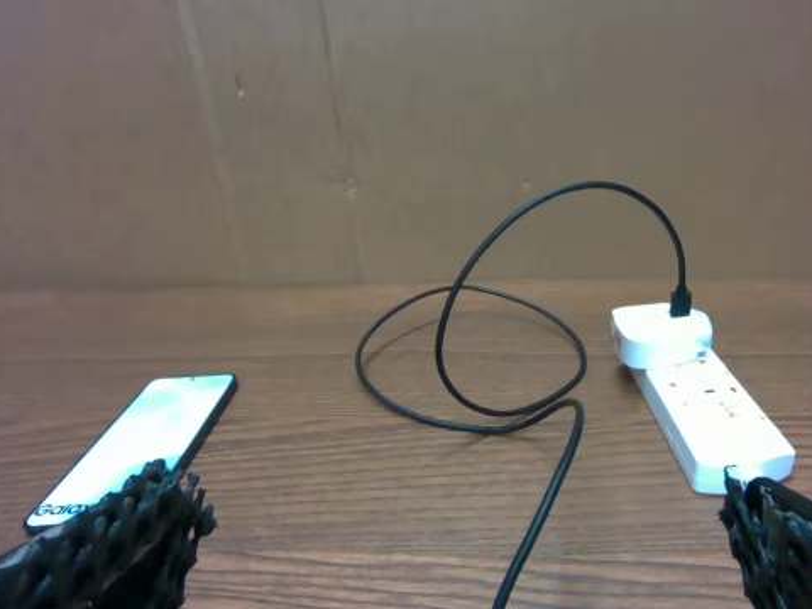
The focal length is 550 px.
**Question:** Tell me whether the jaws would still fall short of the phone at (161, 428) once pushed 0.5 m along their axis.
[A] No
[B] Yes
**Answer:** A

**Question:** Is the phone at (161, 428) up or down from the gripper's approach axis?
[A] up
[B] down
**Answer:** B

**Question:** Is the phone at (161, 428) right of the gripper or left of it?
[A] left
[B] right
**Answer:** A

